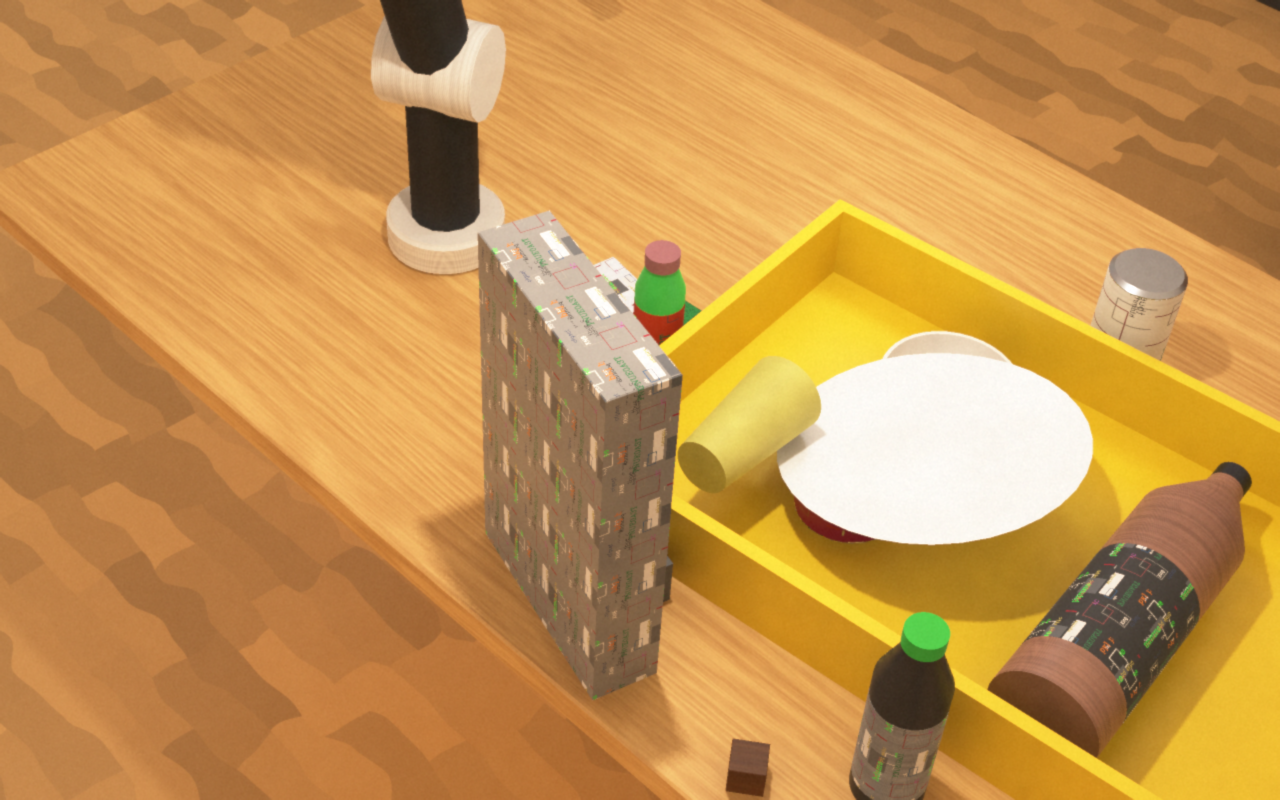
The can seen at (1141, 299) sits 4.7 ft from the camera.
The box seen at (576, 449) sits 3.7 ft from the camera.
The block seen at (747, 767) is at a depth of 3.9 ft.
